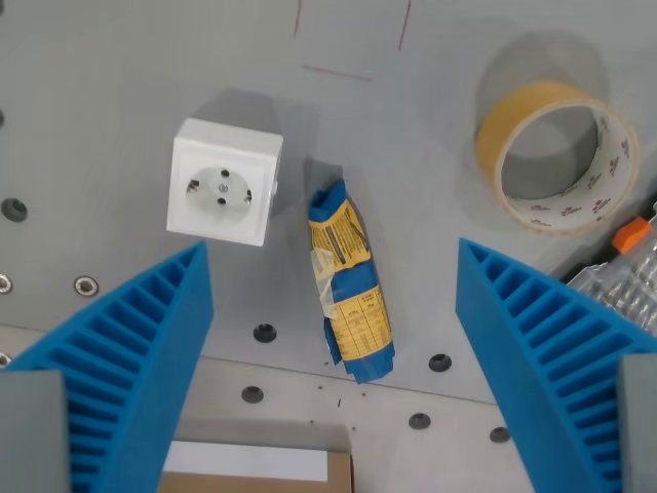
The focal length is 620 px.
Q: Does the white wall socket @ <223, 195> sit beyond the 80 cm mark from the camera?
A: no
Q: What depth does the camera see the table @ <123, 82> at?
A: 39.1 cm
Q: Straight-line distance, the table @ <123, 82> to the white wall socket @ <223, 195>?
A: 9.3 cm
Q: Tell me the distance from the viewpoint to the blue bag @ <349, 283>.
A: 42.9 cm
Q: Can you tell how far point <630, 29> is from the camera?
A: 38.2 cm
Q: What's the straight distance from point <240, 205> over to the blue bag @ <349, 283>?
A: 9.5 cm
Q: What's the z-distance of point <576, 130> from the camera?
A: 41.2 cm
